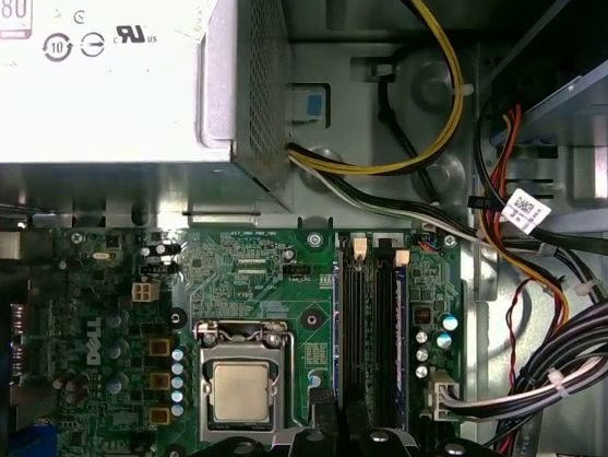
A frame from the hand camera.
The distance from the camera to the spot at pixel (x=318, y=435) is eleven centimetres.
The distance from the camera to the spot at pixel (x=596, y=182) is twenty-four centimetres.
The distance from the camera to the spot at pixel (x=161, y=320) is twenty-four centimetres.
